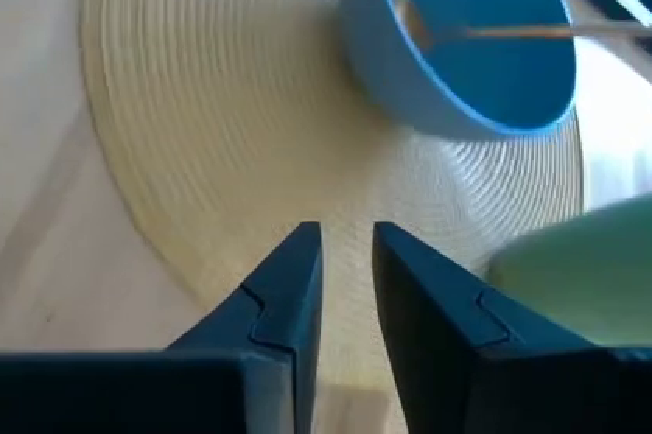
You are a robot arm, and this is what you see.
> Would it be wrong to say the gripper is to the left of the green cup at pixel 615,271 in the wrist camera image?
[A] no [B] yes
[A] no
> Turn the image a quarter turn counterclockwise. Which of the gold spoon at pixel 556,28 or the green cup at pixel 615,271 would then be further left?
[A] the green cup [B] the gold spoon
[B] the gold spoon
